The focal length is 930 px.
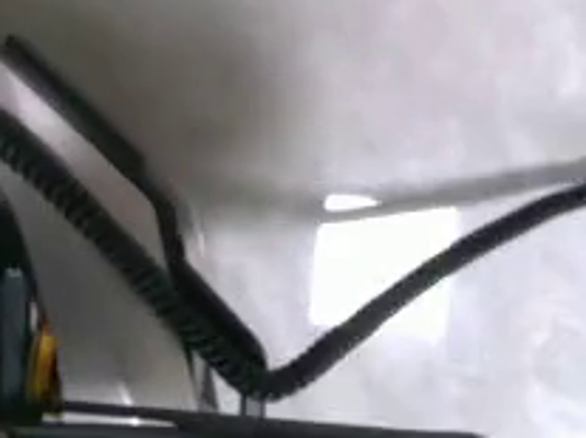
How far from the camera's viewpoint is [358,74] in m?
0.79

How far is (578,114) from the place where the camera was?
826 mm

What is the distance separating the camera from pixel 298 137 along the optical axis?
0.81 metres

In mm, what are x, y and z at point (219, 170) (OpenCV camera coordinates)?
(-66, -44, 817)

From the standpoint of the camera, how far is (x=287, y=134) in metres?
0.81

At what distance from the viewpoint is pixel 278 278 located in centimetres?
85.8

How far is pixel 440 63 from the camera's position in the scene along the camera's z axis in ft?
2.61

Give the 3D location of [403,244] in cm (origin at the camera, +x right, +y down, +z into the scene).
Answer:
(9.9, 2.1, 85.9)

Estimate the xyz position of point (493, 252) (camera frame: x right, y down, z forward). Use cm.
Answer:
(18.6, 3.0, 88.6)

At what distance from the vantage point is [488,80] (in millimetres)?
807

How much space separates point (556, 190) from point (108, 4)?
16.99 inches

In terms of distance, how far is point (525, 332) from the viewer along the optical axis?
91.9cm

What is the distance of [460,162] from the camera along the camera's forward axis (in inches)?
32.93

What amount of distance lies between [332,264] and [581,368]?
0.28m

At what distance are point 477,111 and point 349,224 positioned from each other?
0.15 m

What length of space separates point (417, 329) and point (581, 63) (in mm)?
290
